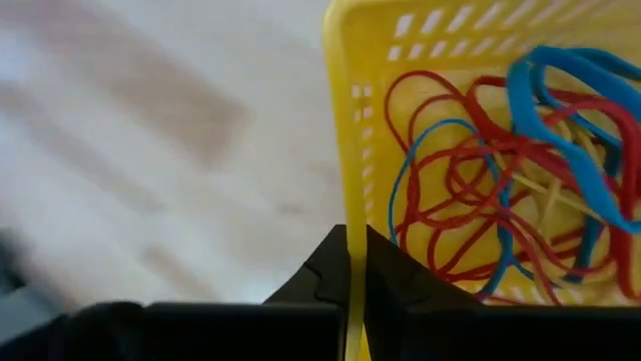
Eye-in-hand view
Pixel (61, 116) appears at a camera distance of 0.217 m.
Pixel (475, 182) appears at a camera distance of 0.140 m.
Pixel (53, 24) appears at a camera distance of 0.199 m.
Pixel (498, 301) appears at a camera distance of 0.146 m.
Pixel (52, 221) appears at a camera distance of 0.248 m.
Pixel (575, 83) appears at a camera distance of 0.122 m.
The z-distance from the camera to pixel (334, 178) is 0.165 m.
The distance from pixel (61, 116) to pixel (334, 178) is 0.193 m.
